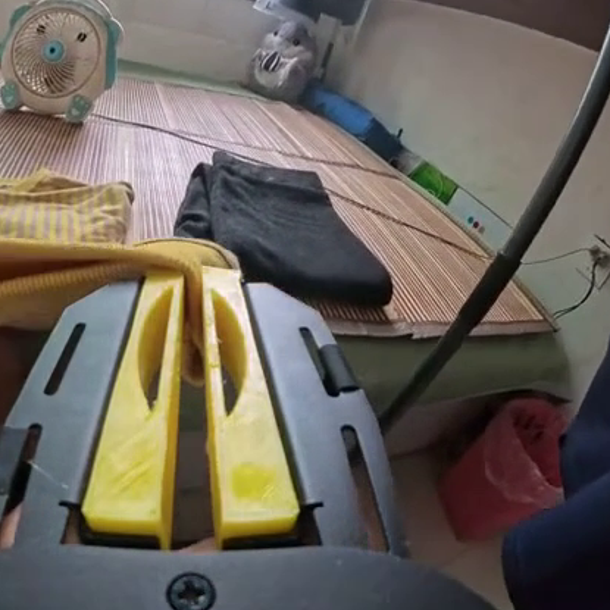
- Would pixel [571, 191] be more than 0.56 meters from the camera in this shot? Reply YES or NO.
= YES
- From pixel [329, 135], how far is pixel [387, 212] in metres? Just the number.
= 0.648
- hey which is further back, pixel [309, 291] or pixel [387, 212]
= pixel [387, 212]
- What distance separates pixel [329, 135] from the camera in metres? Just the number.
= 1.554
